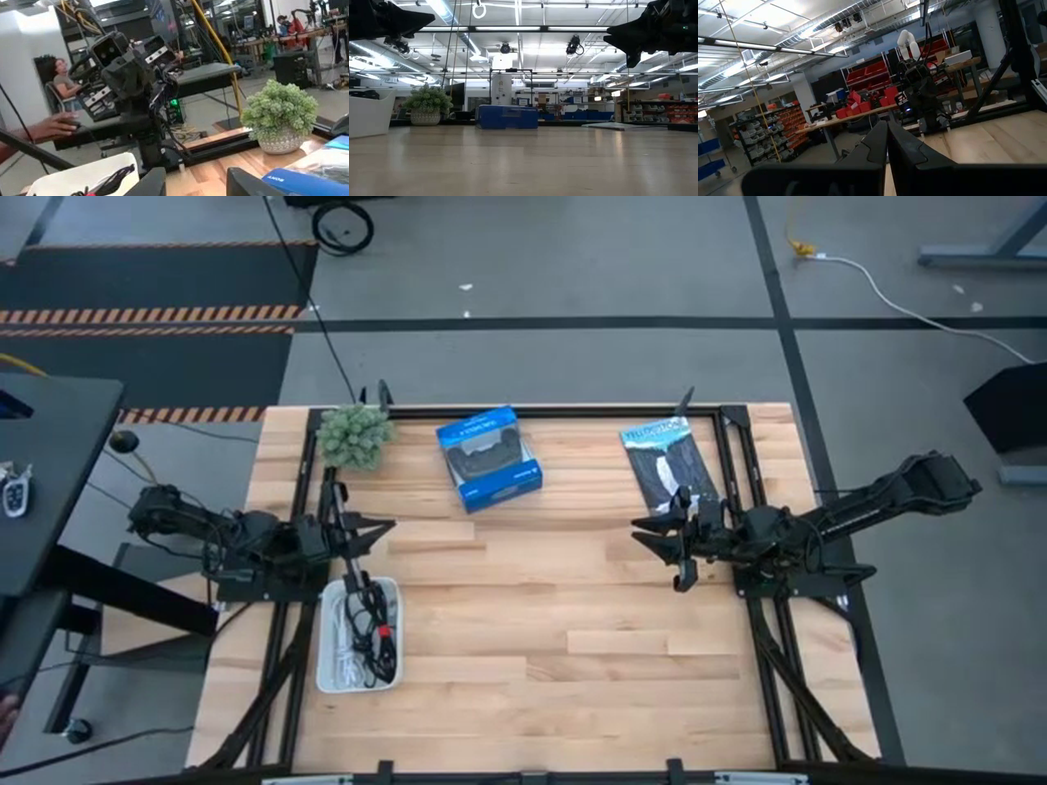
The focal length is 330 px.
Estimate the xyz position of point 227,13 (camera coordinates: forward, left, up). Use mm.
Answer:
(5586, -892, 1408)

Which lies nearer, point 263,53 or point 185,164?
point 185,164

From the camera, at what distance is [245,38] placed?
564.6 cm

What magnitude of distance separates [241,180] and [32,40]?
5414mm

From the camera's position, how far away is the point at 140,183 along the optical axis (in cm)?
9.0

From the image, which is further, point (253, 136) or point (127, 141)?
point (127, 141)

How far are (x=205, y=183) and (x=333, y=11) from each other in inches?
187.54

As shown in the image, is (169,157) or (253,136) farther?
(169,157)

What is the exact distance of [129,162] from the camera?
0.630 metres

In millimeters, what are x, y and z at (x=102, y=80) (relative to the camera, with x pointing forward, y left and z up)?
(577, 128, 29)

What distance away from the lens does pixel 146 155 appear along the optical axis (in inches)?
27.83

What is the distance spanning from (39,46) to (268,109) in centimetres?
496.5

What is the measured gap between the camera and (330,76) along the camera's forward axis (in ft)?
15.947

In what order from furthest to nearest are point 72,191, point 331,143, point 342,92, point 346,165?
point 342,92
point 72,191
point 331,143
point 346,165

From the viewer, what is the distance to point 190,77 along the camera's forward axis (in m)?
1.218

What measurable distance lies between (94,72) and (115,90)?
0.053 meters

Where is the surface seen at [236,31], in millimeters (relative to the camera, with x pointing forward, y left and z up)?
(5623, -1055, 1115)

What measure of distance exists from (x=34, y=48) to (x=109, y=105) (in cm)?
486.0

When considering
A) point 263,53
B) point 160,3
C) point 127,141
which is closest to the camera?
point 127,141

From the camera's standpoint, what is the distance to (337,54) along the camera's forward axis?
485.2 centimetres

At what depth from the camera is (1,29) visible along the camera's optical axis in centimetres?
489.3

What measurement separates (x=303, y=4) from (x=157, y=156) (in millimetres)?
5458

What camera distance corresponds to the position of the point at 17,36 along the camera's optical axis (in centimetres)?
492.6
